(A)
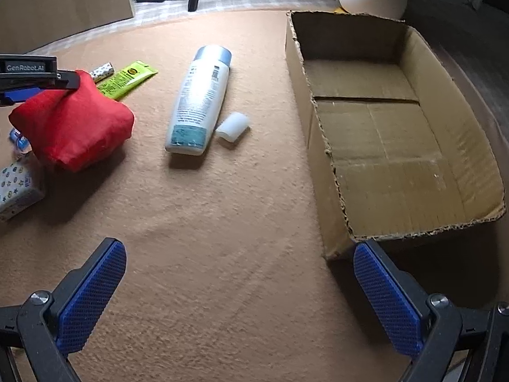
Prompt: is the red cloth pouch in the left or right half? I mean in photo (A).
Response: Left

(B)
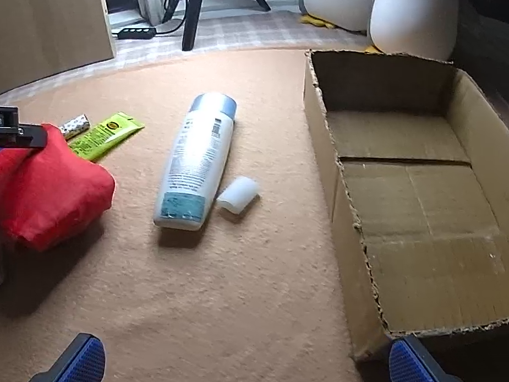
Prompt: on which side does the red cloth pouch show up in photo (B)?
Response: Left

